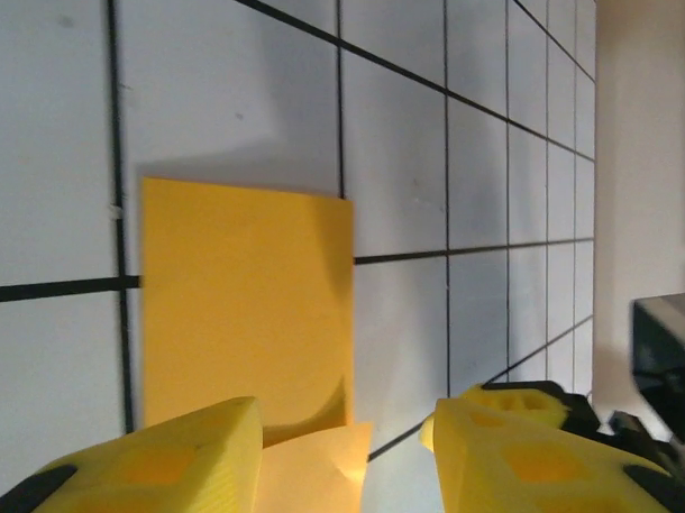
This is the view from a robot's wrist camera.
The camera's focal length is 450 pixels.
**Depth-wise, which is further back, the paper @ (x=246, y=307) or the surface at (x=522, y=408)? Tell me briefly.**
The surface at (x=522, y=408), by depth.

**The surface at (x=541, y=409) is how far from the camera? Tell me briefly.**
Looks like 0.201 m.

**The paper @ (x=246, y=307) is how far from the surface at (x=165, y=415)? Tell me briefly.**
That's roughly 0.045 m.

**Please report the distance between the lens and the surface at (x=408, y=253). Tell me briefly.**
Somewhere near 0.246 m.

